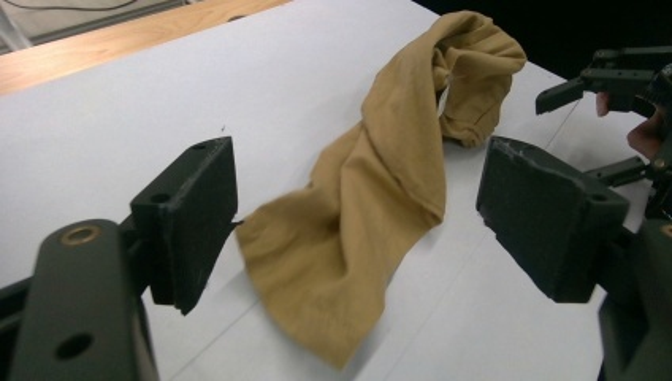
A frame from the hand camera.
Along the viewing direction, how far away is the point at column 311, row 243? Use a full sentence. The image puts the point at column 311, row 243 at a depth of 254 millimeters.
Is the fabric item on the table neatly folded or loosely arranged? It is loosely arranged, with twists and creases.
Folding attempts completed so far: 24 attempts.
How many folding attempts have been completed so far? 24 attempts.
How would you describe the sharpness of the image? Somewhat soft, with slight blur.
Which is farther out, the point at column 615, row 184 or the point at column 84, row 72? Use a full sentence. From the camera's viewpoint, the farther of the point at column 615, row 184 and the point at column 84, row 72 is the point at column 84, row 72.
Is the point at column 76, row 250 or is the cloth located at column 381, row 191 the farther one from the camera? Use a full sentence. Of the point at column 76, row 250 and the cloth located at column 381, row 191, the camera is farther from the cloth located at column 381, row 191.
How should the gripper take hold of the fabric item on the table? Pinch a raised fold gently.
